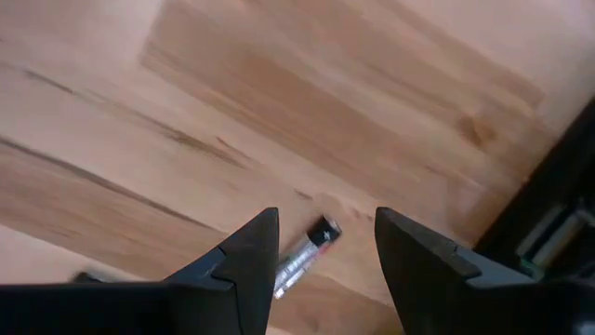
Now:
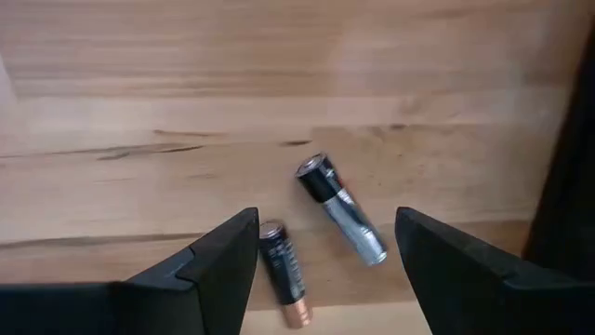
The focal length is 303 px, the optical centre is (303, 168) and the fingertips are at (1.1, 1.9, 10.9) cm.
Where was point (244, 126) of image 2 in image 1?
[279, 167]
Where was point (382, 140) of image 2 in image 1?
[356, 221]
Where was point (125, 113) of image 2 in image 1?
[205, 115]
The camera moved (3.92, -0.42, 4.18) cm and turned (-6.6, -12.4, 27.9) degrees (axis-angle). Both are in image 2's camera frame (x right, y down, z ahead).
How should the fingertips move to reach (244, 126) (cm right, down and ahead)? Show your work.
Same point in image 1: (279, 167)
Lens distortion: small
Without the rotation = (279, 167) rotated by (6.6, 12.4, -27.9) degrees = (336, 129)
Parallax in x = 336 - 244 = 92 px
Pixels from centre = 336 - 303 = 33 px
Depth = (focal length * move right - pixels from centre * move ahead) / parallax = (303 * 3.92 - 33 * 4.18) / 92 = (1187.76 - 137.94) / 92 = 1049.82 / 92 = 11.4 cm
Right of the camera = (x - centre x) * depth / focal length = (244 - 303) * 11.4 / 303 = -2.2 cm
Down from the camera = (y - centre y) * depth / focal length = (126 - 168) * 11.4 / 303 = -1.6 cm
From the fingertips = (right, down, depth) - fingertips = (-2.2, -1.6, 11.4) - (1.1, 1.9, 10.9) = (-3.3, -3.5, 0.5) cm
Between the fingers? no
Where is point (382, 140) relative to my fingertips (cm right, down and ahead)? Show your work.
Same point in image 1: (356, 221)
Lens distortion: small
Without the rotation = (356, 221) rotated by (6.6, 12.4, -27.9) degrees = (436, 140)
Parallax in x = 436 - 382 = 54 px
Pixels from centre = 436 - 303 = 133 px
Depth = (focal length * move right - pixels from centre * move ahead) / parallax = (303 * 3.92 - 133 * 4.18) / 54 = (1187.76 - 555.94) / 54 = 631.82 / 54 = 11.7 cm
Right of the camera = (x - centre x) * depth / focal length = (382 - 303) * 11.7 / 303 = 3.1 cm
Down from the camera = (y - centre y) * depth / focal length = (140 - 168) * 11.7 / 303 = -1.1 cm
From the fingertips = (right, down, depth) - fingertips = (3.1, -1.1, 11.7) - (1.1, 1.9, 10.9) = (2.0, -3.0, 0.8) cm
Between the fingers? no
